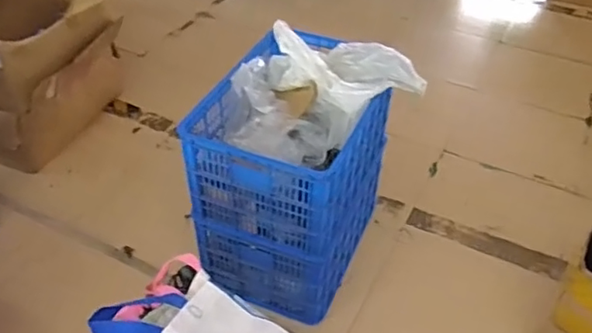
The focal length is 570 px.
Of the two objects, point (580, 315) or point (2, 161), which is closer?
point (580, 315)

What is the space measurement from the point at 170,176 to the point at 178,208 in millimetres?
130

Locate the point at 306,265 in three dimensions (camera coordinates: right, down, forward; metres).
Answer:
(0.028, 0.260, 1.488)

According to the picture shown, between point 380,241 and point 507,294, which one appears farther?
point 380,241

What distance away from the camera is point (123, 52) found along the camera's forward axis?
2.685 meters

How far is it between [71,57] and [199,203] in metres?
0.842

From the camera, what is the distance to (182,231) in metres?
2.090

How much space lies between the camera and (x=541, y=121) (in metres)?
2.405

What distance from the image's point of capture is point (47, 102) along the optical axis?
1.969 meters

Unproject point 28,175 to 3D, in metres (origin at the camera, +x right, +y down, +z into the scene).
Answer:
(-0.985, 0.031, 2.088)

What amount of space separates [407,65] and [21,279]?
128.8 centimetres

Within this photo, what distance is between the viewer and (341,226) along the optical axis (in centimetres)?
154.2

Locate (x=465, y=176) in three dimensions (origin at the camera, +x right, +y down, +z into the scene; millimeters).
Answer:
(620, 37, 2087)

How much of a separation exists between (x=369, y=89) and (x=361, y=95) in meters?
0.026

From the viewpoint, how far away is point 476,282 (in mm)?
1659

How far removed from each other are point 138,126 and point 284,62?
86.8 centimetres

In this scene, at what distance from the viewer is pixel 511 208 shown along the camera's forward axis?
6.341 ft

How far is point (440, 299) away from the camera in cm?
166.0

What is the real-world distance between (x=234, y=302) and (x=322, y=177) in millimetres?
473

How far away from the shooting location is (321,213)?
1.362m

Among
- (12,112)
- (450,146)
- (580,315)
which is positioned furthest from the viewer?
(450,146)

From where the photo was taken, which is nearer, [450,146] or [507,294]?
[507,294]

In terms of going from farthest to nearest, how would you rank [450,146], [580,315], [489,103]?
1. [489,103]
2. [450,146]
3. [580,315]
